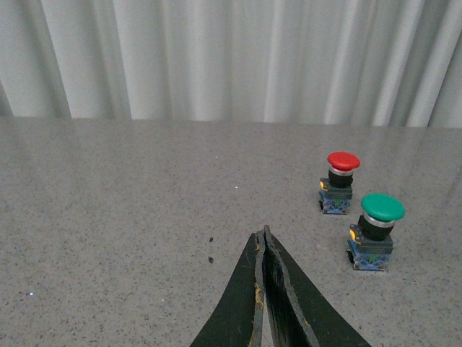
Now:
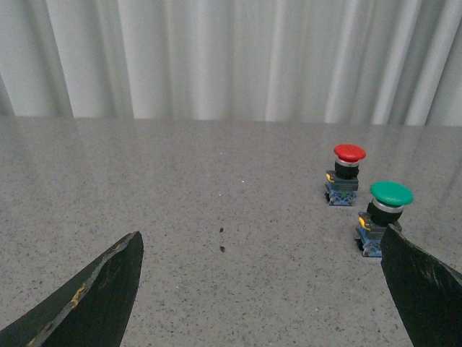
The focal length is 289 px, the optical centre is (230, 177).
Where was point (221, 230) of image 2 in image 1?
[210, 239]
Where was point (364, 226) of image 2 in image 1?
[355, 240]
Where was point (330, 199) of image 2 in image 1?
[323, 208]
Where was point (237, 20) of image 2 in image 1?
[234, 20]
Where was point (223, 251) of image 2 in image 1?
[211, 262]
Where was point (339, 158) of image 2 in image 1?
[333, 167]
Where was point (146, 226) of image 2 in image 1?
[136, 235]
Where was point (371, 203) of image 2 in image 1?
[362, 216]
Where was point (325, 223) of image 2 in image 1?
[317, 233]
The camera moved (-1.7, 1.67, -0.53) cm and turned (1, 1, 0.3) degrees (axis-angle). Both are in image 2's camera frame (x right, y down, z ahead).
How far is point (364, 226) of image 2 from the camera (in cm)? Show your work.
Match in image 1: (355, 240)
Lens distortion: small
With the camera's turn undone = (355, 240) rotated by (-1, -1, -0.3) degrees = (350, 244)
Disparity in y = 244 − 226 = 18 px
Pixels from centre = 244 − 177 = 67 px
Depth = (focal length × move down − pixels from centre × move ahead) ÷ disparity = (289 × 1.67 − 67 × (-0.53)) ÷ 18 = (482.63 − (-35.51)) ÷ 18 = 518.14 ÷ 18 = 28.8 cm
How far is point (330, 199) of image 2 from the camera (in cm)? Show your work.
Match in image 1: (323, 208)
Lens distortion: small
With the camera's turn undone = (323, 208) rotated by (-1, -1, -0.3) degrees = (318, 212)
Disparity in y = 212 − 199 = 13 px
Pixels from centre = 212 − 177 = 35 px
Depth = (focal length × move down − pixels from centre × move ahead) ÷ disparity = (289 × 1.67 − 35 × (-0.53)) ÷ 13 = (482.63 − (-18.55)) ÷ 13 = 501.18 ÷ 13 = 38.6 cm
